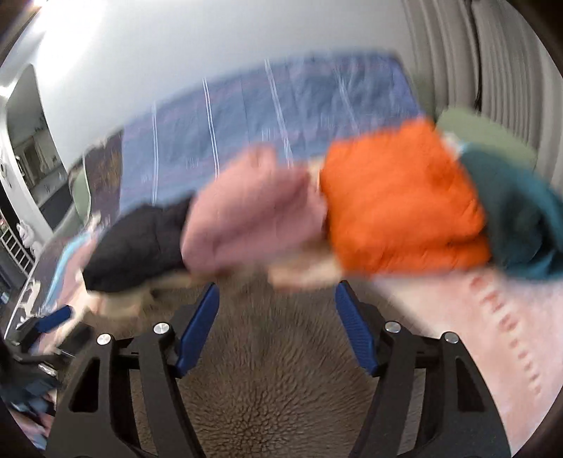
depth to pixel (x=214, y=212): 28 cm
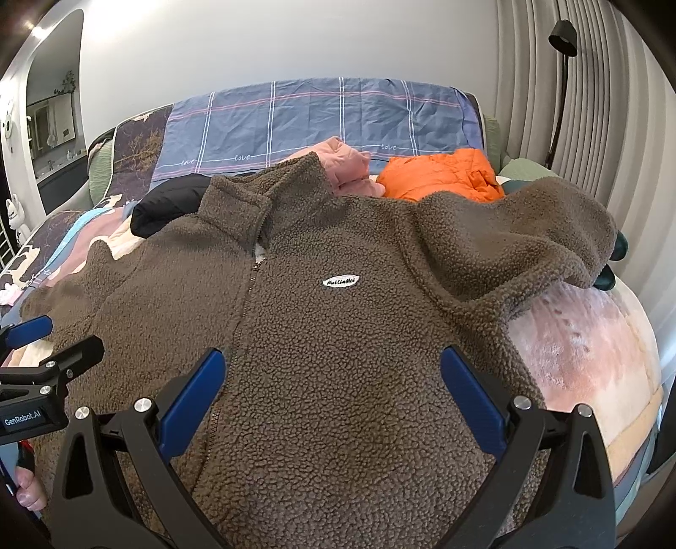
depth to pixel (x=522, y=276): 18 cm
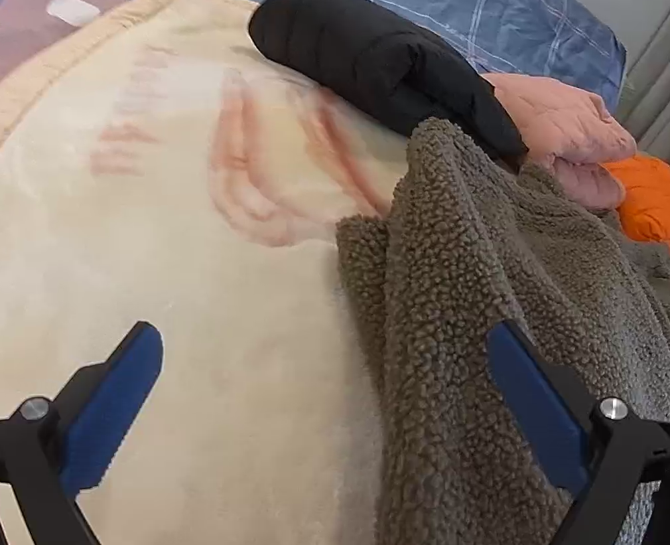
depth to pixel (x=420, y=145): 25 cm
